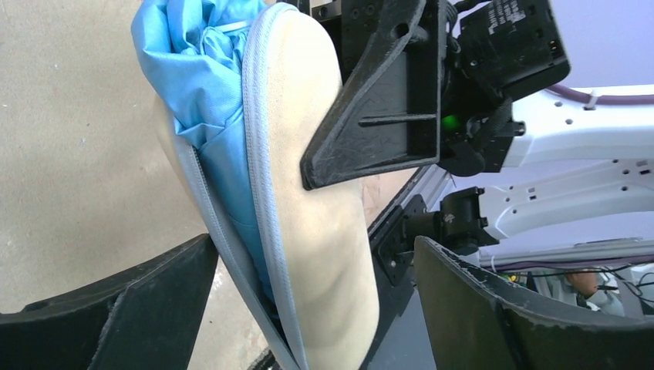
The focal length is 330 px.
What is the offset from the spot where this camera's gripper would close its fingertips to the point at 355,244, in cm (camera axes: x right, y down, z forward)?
(1.8, 0.2, 0.6)

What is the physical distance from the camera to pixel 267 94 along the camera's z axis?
0.111 m

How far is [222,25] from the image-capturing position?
11.3cm

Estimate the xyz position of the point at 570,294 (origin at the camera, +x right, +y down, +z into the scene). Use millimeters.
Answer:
(898, 407, 1235)

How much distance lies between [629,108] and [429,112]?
8.65 inches

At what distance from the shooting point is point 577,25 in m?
0.560

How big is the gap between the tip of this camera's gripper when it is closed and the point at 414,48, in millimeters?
101

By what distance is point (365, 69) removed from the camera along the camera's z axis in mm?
139

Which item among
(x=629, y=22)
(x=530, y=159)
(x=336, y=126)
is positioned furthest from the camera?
(x=629, y=22)

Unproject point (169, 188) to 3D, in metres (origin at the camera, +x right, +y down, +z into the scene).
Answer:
(-0.142, 0.002, 0.290)

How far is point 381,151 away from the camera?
0.481ft

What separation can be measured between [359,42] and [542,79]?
13.1 cm

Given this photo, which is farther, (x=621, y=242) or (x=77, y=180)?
(x=621, y=242)

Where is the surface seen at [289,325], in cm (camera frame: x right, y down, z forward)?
(-1.7, 5.6, 13.3)

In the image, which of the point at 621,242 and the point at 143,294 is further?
the point at 621,242

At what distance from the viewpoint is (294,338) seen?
0.447 feet

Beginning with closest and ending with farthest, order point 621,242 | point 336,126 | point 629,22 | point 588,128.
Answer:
point 336,126 → point 588,128 → point 629,22 → point 621,242

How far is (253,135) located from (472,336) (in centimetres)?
8.8

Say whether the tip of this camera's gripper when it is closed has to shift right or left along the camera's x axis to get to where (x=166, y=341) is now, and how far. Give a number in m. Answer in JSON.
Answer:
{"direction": "left", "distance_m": 0.044}

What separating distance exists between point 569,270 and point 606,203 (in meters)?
0.435

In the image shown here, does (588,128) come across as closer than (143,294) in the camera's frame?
No

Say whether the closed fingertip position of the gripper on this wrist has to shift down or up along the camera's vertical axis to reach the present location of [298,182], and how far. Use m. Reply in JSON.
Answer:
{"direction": "up", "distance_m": 0.026}

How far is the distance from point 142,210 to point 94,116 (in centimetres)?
8.2

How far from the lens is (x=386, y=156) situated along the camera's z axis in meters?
0.150

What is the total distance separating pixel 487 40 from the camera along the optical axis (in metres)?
0.221

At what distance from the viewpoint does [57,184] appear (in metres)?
0.231

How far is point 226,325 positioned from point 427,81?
10.58 inches
